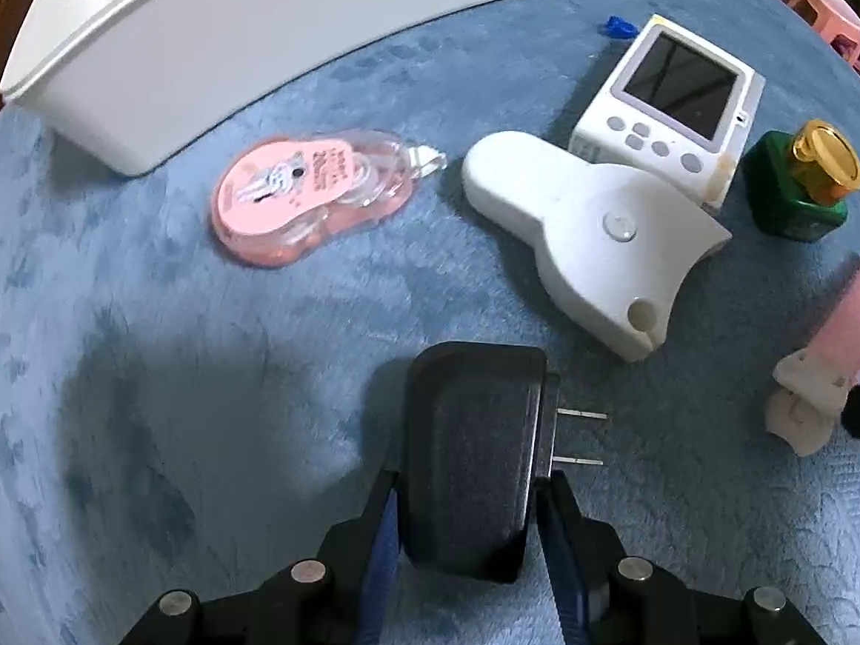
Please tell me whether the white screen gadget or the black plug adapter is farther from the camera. white screen gadget
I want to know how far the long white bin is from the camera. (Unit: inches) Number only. 4.6
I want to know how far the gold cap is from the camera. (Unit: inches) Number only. 4.1
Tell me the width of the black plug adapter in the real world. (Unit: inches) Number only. 1.1
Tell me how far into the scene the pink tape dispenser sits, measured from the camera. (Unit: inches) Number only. 5.0
